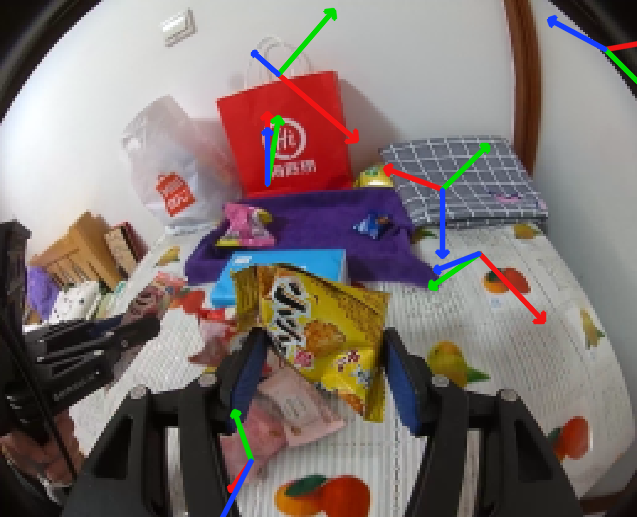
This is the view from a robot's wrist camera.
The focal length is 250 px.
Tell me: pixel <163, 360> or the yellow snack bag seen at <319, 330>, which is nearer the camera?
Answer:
the yellow snack bag seen at <319, 330>
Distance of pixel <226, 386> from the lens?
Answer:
approximately 7.1 centimeters
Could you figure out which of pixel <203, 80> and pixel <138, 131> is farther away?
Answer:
pixel <203, 80>
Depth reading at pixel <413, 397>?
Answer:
approximately 6.8 centimeters
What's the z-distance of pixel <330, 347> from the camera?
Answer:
approximately 10.2 centimeters
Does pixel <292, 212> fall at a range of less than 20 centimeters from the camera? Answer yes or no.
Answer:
no
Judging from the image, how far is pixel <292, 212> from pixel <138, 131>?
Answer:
approximately 37.7 centimeters
